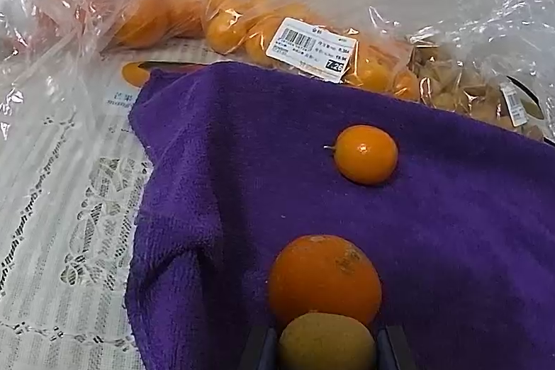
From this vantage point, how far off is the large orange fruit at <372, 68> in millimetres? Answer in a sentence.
The distance between the lens and the large orange fruit at <372, 68> is 297 mm.
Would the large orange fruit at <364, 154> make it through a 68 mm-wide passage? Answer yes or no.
Yes
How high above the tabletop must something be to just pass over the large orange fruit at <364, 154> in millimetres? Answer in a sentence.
The top of the large orange fruit at <364, 154> is 32 mm above the tabletop.
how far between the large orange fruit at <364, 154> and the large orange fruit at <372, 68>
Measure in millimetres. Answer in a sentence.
The large orange fruit at <364, 154> and the large orange fruit at <372, 68> are 109 mm apart.
